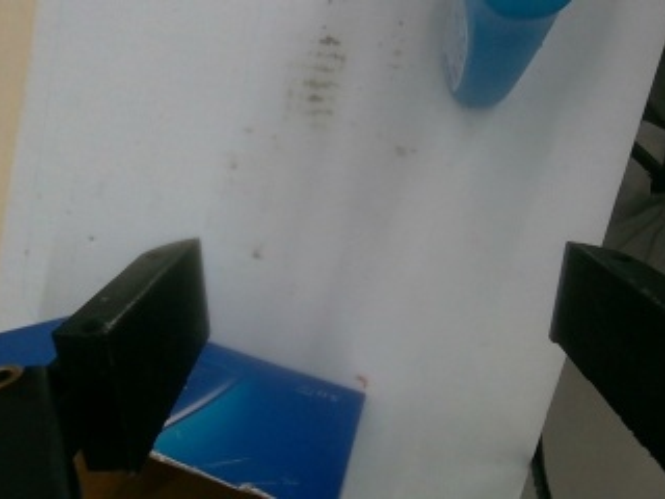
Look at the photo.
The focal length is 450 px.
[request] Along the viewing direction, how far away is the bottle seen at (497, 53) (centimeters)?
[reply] Around 23.3 cm.
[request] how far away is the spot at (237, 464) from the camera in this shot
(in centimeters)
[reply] Around 23.7 cm.
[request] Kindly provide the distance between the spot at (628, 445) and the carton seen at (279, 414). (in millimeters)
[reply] Around 978 mm.
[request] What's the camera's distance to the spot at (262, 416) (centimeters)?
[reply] Around 29.2 cm.
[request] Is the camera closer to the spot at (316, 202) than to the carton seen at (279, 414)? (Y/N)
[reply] N.
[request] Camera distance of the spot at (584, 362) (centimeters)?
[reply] Around 9.1 cm.
